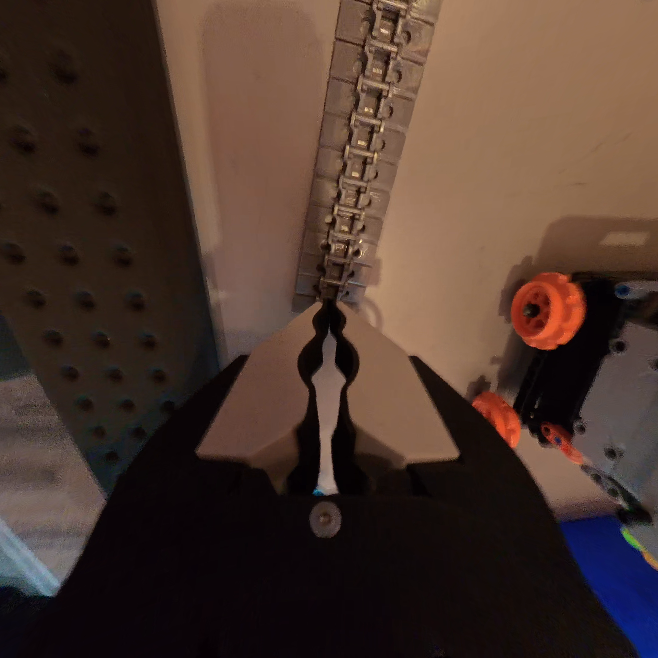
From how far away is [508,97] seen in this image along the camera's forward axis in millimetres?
123

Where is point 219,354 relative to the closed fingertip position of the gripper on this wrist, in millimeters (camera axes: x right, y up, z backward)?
(-69, -31, -21)

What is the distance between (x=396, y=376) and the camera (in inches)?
3.38

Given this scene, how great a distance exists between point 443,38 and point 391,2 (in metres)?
0.03

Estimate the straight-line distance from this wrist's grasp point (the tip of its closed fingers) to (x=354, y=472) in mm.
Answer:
134

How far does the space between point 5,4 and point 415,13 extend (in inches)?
5.59

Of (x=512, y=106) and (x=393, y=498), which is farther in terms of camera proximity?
(x=512, y=106)

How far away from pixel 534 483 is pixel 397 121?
0.471 feet

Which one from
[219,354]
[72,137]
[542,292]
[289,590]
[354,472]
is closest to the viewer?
[289,590]

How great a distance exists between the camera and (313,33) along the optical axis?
0.365ft

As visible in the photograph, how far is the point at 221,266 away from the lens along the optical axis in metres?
0.15

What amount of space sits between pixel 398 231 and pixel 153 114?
11.7 cm

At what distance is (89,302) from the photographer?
134 mm

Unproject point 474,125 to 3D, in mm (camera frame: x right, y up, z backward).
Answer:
(67, 94, -127)

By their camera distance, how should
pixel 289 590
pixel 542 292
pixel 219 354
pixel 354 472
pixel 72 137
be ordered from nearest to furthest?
pixel 289 590 < pixel 72 137 < pixel 542 292 < pixel 219 354 < pixel 354 472

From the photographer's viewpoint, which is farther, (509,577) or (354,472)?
(354,472)

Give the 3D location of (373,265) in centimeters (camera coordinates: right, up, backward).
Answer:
(2.5, 3.5, -15.4)

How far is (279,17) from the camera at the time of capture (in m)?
0.11

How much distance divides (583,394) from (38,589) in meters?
3.07

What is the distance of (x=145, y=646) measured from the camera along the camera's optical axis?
0.121 feet

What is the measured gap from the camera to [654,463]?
0.11 meters

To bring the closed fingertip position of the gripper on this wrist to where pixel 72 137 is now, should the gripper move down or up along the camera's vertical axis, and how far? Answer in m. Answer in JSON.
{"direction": "up", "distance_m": 0.058}

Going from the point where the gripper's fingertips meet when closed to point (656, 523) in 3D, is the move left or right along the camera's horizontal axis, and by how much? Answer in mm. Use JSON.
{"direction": "right", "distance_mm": 126}

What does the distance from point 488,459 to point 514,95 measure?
0.15 m

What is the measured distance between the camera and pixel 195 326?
14.9 centimetres

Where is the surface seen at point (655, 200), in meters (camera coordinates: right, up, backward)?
(0.171, 0.067, -0.145)

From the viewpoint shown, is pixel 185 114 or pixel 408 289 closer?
pixel 185 114
